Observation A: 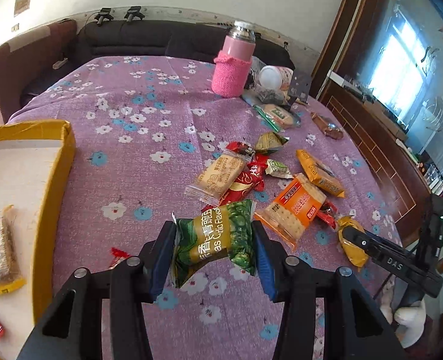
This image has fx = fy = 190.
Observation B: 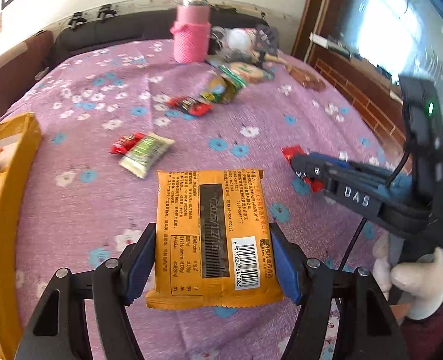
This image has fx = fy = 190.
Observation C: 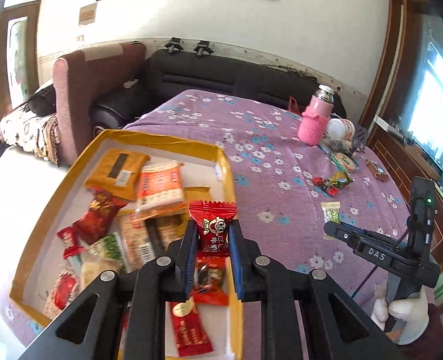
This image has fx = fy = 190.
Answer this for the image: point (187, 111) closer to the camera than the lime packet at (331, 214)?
no
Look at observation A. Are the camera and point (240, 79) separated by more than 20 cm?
yes
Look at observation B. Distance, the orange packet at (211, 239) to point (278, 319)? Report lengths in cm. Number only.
9.6
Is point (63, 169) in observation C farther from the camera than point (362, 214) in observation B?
yes
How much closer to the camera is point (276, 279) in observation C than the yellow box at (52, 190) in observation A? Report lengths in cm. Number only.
5.8
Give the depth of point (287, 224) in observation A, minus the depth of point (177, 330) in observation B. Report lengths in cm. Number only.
10.4
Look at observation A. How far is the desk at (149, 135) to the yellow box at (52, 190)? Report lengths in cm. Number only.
16.3
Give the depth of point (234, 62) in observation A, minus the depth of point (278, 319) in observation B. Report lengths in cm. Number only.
22.8
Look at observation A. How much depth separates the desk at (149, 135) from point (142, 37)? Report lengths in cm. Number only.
72.2
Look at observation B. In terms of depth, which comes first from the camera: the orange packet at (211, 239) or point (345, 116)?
orange packet at (211, 239)
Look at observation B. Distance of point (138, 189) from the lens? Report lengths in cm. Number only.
16.6
